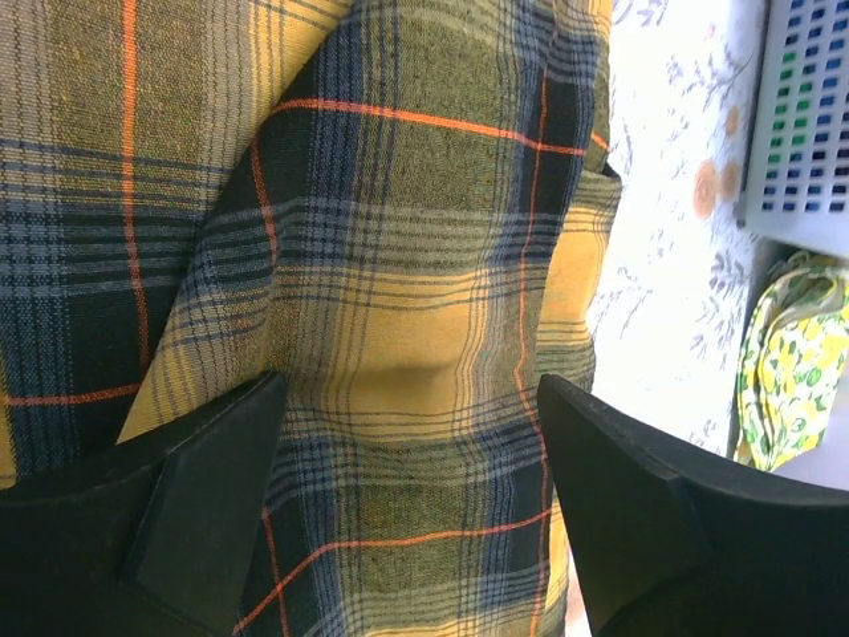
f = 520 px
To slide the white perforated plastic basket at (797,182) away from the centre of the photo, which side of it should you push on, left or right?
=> Left
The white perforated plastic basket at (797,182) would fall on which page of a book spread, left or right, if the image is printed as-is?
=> Right
